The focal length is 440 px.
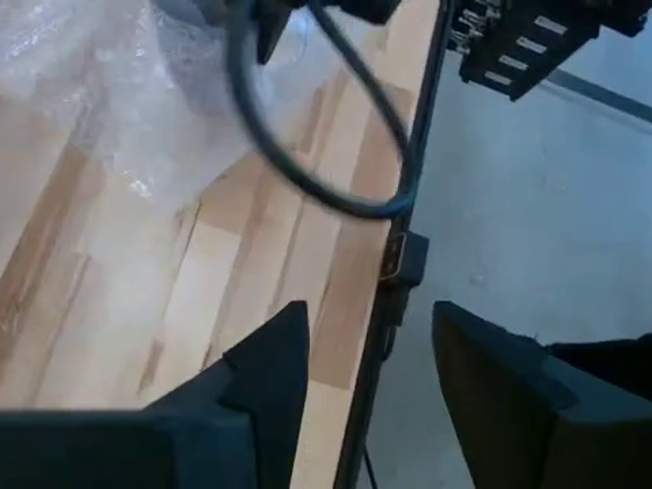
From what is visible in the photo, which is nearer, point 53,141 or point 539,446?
point 539,446

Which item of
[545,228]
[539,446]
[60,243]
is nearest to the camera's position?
[539,446]

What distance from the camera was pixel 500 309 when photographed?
1320 millimetres

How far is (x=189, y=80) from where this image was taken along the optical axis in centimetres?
44.5

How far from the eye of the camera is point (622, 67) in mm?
1639

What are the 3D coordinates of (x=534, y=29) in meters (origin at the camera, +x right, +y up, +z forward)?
(0.293, 0.302, 0.609)

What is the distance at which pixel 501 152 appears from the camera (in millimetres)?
1455

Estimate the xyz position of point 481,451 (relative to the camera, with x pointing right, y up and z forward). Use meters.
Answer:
(0.028, -0.038, 0.079)

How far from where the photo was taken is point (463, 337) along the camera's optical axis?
0.084 meters

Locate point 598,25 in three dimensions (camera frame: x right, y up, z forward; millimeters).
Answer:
(365, 294, 579)

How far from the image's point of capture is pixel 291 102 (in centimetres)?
46.3

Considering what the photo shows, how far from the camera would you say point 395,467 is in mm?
1149

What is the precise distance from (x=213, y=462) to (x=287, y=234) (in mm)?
385

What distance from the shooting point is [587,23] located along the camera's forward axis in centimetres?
58.0

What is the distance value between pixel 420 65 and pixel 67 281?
429 mm

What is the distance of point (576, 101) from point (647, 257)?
23.91 inches

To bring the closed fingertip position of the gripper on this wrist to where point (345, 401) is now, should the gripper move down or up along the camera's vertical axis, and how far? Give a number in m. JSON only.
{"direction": "down", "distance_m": 0.123}

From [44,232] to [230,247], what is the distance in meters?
0.158

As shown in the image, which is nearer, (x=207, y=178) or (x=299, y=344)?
(x=299, y=344)

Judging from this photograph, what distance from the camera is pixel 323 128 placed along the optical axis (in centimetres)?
46.4

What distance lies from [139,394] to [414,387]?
3.212ft

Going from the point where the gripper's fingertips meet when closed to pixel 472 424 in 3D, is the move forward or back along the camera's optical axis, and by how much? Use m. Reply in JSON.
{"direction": "back", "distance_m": 0.027}

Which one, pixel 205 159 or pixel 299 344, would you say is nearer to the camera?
pixel 299 344

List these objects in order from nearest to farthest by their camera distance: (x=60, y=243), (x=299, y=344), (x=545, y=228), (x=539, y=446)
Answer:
(x=539, y=446) < (x=299, y=344) < (x=60, y=243) < (x=545, y=228)

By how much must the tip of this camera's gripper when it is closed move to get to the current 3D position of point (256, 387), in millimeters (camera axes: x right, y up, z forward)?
(-23, -1, -45)

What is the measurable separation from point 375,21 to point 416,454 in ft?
3.812

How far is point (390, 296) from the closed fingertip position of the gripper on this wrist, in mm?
311
